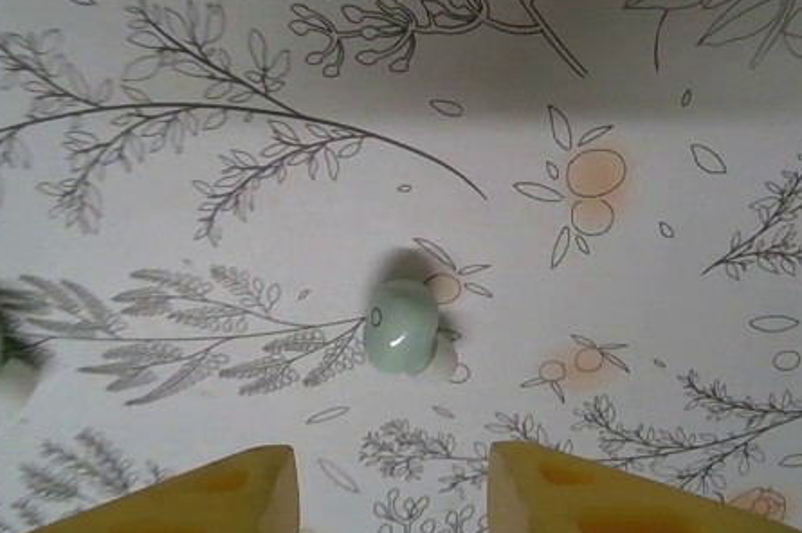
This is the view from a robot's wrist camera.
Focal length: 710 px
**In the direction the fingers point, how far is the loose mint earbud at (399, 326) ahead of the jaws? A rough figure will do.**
About 5 cm, forward only.

